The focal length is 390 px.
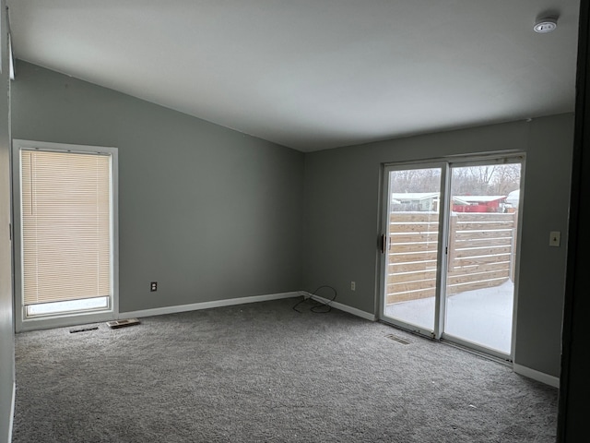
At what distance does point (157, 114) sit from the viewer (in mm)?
4648

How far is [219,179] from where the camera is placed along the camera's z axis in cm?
511

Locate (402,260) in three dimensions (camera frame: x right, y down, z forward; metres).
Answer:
(1.25, 0.45, 4.52)

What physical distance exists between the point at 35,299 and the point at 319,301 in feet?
11.2

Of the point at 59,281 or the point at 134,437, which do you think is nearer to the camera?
the point at 134,437

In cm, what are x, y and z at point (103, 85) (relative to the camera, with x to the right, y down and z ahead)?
(-211, -150, 429)

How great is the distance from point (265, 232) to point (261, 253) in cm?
30

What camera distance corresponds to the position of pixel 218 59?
3.11 m

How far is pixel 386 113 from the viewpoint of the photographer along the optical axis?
12.1ft

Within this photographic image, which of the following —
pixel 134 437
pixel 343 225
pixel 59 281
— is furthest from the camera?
pixel 343 225

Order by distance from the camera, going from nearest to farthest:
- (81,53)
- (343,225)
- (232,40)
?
1. (232,40)
2. (81,53)
3. (343,225)

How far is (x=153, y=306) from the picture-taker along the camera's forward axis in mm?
4715

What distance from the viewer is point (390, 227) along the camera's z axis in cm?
463

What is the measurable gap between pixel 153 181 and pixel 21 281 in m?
1.69

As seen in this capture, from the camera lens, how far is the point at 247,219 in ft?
17.6

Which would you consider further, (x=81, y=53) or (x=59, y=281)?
(x=59, y=281)

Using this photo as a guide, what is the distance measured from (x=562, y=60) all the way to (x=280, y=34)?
5.72ft

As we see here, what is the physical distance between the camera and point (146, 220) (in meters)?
4.62

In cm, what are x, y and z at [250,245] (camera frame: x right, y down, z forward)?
(-62, 33, 542)

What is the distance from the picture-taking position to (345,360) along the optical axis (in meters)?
3.53

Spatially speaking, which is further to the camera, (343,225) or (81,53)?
(343,225)

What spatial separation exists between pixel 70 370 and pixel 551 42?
13.4ft

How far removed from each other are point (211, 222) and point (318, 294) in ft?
6.02
